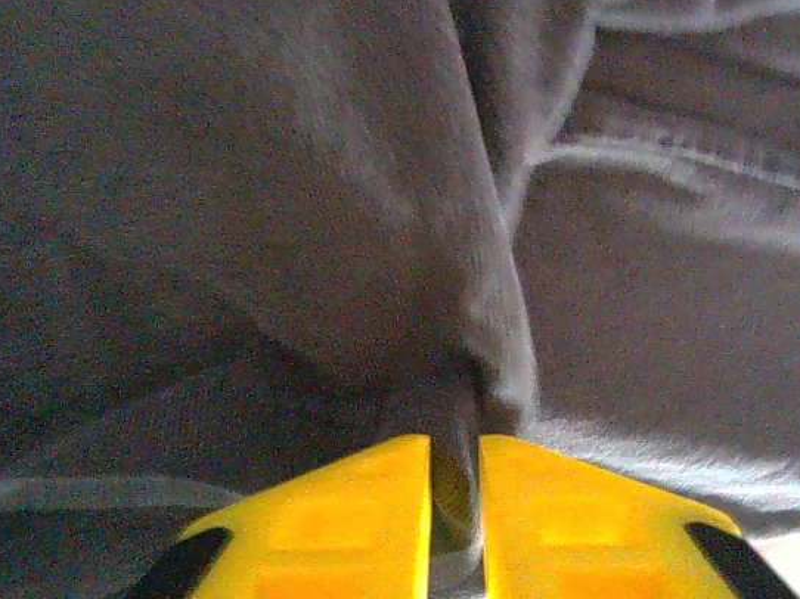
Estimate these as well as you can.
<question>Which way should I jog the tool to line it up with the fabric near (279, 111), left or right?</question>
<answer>Left</answer>
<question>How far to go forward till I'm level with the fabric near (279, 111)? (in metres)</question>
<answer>~0.022 metres</answer>
